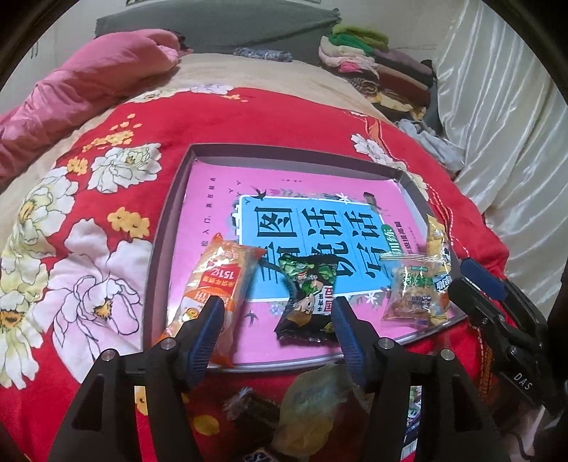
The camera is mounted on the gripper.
**Question:** What distance separates point column 309, row 128 from point column 253, row 395? (Unit: m)
**Answer:** 0.403 m.

**Question:** What distance separates point column 309, row 128 from the camera? (Unit: m)
**Answer:** 0.364 m.

**Question:** Give me the range from the camera to point column 202, row 69. (Unit: m)
**Answer:** 0.666 m.

**Question:** Determine whether point column 260, row 91 is positioned farther from the camera than point column 276, row 65.
**Answer:** No.

**Question:** Please estimate how far point column 202, row 69 lies from point column 110, row 227. (Unit: m)
**Answer:** 0.904 m.

**Question:** Please tell me the depth of point column 295, row 348 as seen from the camera. (Unit: m)
**Answer:** 0.146 m.

